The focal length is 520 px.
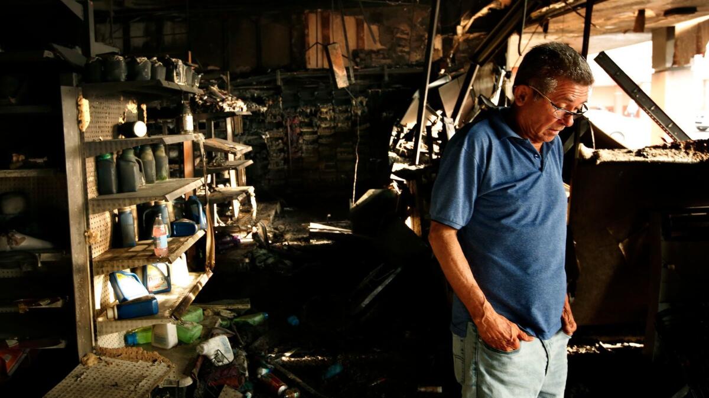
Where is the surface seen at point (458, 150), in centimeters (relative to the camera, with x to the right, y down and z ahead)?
(35, -16, 174)

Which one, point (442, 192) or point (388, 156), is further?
point (388, 156)

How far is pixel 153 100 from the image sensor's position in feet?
14.0

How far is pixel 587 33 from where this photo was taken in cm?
400

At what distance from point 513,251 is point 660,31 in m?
9.24

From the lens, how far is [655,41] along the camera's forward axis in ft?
30.3

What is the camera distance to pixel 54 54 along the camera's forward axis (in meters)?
2.83

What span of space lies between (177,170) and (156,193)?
3656mm

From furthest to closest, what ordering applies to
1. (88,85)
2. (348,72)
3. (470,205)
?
(348,72), (88,85), (470,205)

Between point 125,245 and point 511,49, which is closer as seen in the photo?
point 125,245

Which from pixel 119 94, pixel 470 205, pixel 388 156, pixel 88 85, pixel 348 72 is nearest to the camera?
pixel 470 205

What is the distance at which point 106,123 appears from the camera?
337 cm

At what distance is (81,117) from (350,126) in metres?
8.39

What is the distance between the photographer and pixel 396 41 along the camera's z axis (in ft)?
35.7

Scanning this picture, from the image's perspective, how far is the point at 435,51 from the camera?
10562 mm

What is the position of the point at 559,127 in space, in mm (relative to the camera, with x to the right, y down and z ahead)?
(727, -252, 1834)

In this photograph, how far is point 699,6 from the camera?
715cm

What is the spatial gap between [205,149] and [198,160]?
0.72 meters

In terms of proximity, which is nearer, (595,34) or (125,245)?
(125,245)

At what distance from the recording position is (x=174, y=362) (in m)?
3.34

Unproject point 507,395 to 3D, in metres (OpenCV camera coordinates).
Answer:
(0.52, 0.67, 1.75)

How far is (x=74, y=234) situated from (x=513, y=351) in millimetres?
2468

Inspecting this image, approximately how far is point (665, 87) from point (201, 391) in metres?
9.62
